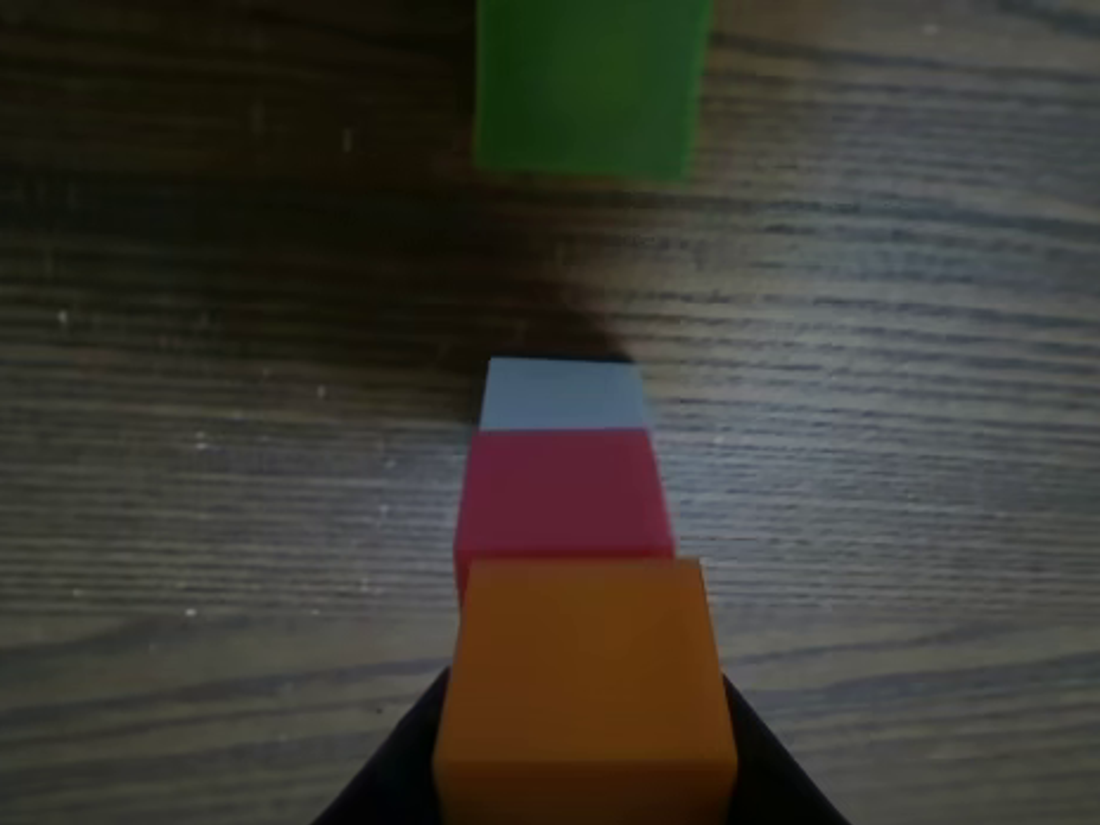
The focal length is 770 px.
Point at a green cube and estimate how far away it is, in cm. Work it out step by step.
Location: (591, 62)
Opposite edges: (477, 82), (697, 89)
Apparent size = √((697 - 477)² + (89 - 82)²) = 220 px
Physical size ≈ 2.5 cm
Depth = focal length × physical size / apparent size = 770 × 2.5 / 220 = 8.8 cm
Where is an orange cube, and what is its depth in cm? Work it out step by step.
Location: (586, 747)
Opposite edges: (444, 706), (726, 706)
Apparent size = 726 - 444 = 282 px
Physical size ≈ 2.6 cm
Depth = focal length × physical size / apparent size = 770 × 2.6 / 282 = 7.1 cm
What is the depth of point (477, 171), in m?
0.12
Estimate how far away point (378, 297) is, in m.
0.12
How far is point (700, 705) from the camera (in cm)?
7.0
